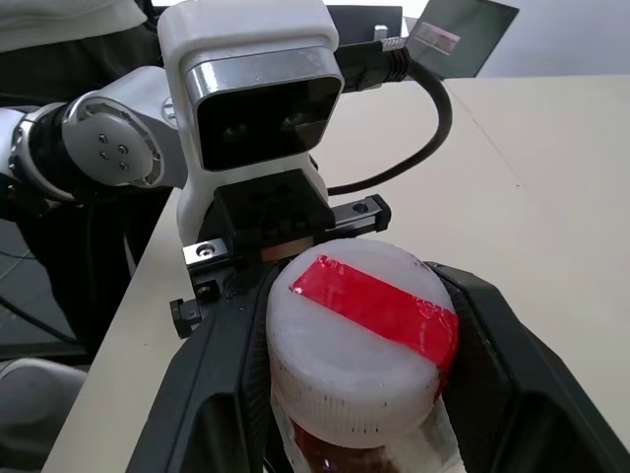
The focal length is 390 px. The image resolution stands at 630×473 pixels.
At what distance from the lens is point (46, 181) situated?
9.89 inches

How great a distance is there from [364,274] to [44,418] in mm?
439

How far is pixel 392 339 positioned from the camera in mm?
70

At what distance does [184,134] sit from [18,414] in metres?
0.385

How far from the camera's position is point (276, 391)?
0.079m

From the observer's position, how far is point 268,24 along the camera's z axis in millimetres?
96

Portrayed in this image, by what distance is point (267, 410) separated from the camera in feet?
0.241

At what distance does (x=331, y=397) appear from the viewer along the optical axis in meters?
0.068

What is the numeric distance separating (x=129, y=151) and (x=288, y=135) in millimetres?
140

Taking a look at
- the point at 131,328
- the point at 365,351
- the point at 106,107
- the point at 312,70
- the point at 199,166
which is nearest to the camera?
the point at 365,351

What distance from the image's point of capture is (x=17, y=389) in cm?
36.1

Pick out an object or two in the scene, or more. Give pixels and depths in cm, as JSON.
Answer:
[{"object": "white cap", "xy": [362, 330], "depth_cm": 7.2}]

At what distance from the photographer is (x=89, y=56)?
1.782ft

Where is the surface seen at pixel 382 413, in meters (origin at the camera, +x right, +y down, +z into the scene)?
(0.013, 0.031, 0.068)

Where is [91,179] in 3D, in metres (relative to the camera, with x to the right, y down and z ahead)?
(-0.142, -0.038, 0.248)

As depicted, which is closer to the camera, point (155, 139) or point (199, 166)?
point (199, 166)

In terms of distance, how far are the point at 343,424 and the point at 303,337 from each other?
0.68 inches

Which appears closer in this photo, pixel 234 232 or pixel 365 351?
pixel 365 351
